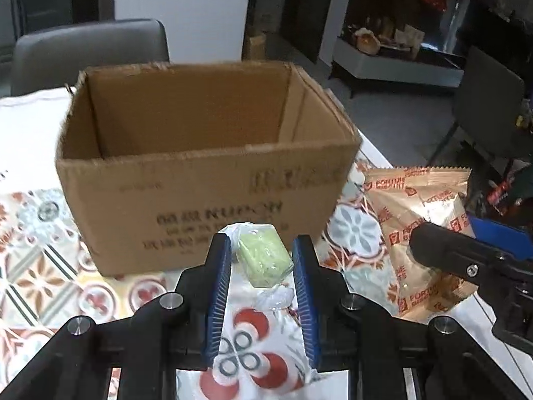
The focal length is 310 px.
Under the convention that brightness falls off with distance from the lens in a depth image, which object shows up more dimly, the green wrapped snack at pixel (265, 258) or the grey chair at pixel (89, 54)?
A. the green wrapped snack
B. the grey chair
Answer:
B.
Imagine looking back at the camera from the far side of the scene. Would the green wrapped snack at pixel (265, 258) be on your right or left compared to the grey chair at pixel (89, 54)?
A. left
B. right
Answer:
A.
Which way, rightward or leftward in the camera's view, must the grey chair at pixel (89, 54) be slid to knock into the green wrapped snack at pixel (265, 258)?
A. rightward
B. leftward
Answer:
A.
